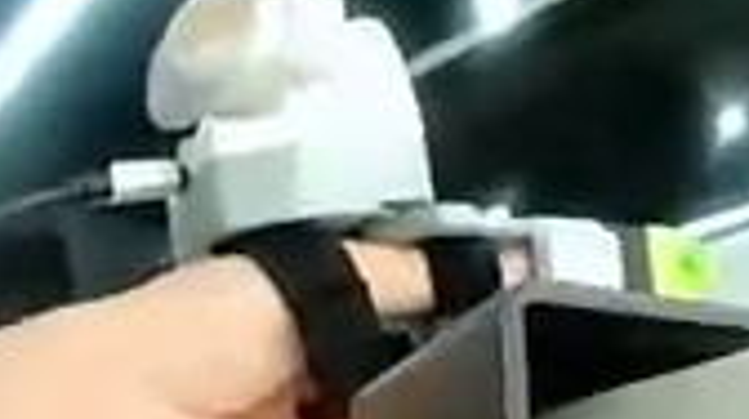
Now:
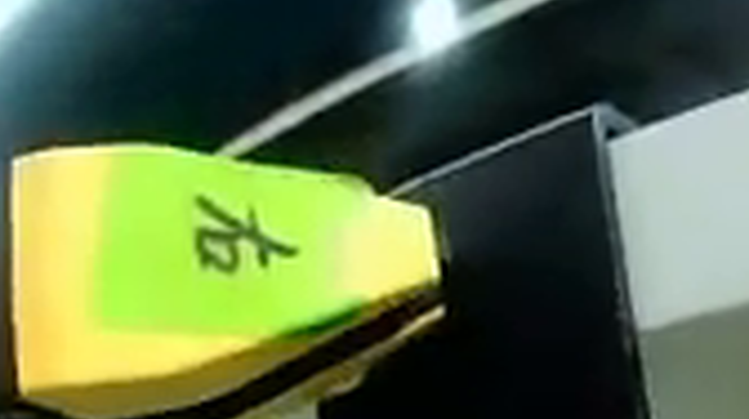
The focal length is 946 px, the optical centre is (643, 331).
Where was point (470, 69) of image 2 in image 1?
[534, 50]
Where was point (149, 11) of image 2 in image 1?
hidden
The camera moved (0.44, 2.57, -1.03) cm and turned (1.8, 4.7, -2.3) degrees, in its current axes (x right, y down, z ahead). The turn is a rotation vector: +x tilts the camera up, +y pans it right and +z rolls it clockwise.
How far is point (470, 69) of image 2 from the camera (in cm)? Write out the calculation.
Same point in image 1: (534, 50)
Lens distortion: too large to triangulate
Depth ≈ 419.5 cm
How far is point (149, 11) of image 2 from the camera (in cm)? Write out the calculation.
Same point in image 1: hidden, so can't triangulate
Depth ≈ 334.5 cm
